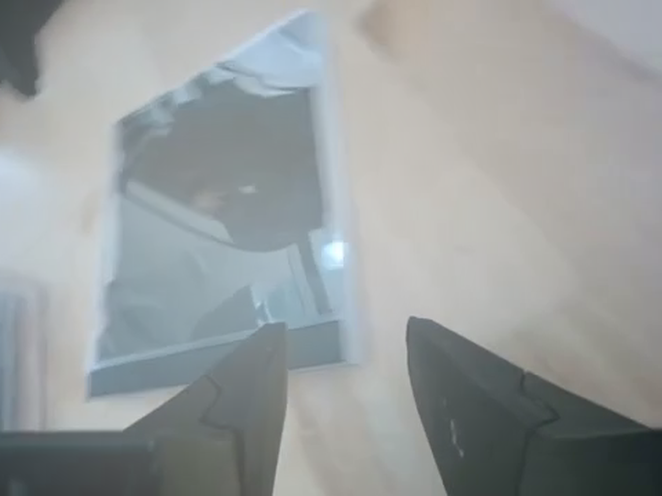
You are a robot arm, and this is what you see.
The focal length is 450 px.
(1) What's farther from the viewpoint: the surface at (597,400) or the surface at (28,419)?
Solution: the surface at (28,419)
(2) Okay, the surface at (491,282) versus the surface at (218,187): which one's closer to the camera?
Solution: the surface at (491,282)
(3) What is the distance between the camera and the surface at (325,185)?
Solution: approx. 15.9cm
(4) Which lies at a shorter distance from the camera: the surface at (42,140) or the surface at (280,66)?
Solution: the surface at (280,66)
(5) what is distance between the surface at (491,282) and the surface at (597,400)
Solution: approx. 3.6cm
